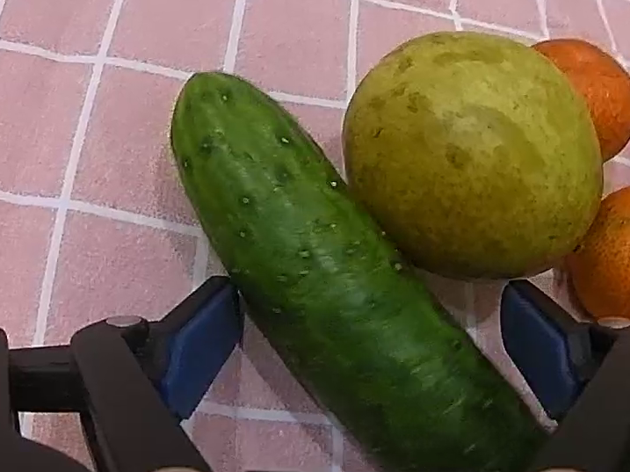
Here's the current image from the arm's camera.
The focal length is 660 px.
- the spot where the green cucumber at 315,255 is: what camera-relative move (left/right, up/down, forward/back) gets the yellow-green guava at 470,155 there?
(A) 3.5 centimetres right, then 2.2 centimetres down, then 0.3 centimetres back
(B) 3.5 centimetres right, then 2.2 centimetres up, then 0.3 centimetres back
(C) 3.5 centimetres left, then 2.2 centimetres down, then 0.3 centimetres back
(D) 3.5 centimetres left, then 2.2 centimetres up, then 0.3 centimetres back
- C
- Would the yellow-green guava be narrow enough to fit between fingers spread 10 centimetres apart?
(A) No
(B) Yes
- B
